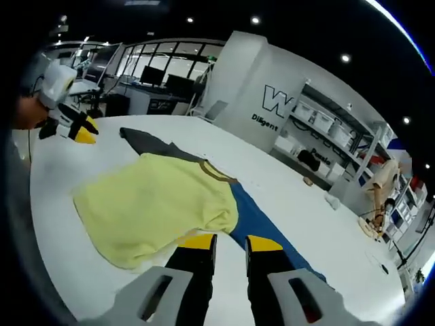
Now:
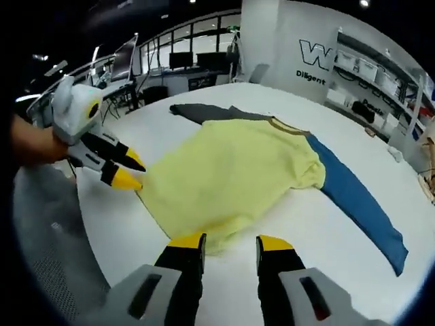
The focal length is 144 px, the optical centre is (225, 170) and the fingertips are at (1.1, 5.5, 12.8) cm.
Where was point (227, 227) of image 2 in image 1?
[137, 249]
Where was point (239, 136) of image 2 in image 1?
[165, 175]
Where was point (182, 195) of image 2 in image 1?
[107, 215]
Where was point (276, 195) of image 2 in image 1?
[181, 234]
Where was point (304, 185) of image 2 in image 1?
[212, 229]
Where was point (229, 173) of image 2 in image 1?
[145, 207]
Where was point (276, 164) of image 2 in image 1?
[190, 205]
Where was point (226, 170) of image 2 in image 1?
[144, 204]
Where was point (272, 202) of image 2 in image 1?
[175, 238]
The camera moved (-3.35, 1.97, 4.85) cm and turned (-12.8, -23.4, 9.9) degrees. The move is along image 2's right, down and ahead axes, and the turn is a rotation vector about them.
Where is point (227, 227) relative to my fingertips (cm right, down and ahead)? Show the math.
Match in image 1: (137, 249)
Lens distortion: too large to triangulate
Estimated depth ≈ 13.4 cm
Right of the camera ≈ 0.2 cm
Down from the camera ≈ 5.6 cm
Offset = (right, down, depth) - fingertips = (0.2, 5.6, 13.4) - (1.1, 5.5, 12.8) = (-0.9, 0.1, 0.6) cm
Between the fingers? maybe
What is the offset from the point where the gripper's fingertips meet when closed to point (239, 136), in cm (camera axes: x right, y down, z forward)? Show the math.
Match in image 1: (165, 175)
Lens distortion: too large to triangulate
Estimated depth ≈ 28.3 cm
Right of the camera ≈ 2.8 cm
Down from the camera ≈ -6.9 cm
Offset = (right, down, depth) - fingertips = (2.8, -6.9, 28.3) - (1.1, 5.5, 12.8) = (1.7, -12.4, 15.5) cm
Between the fingers? no
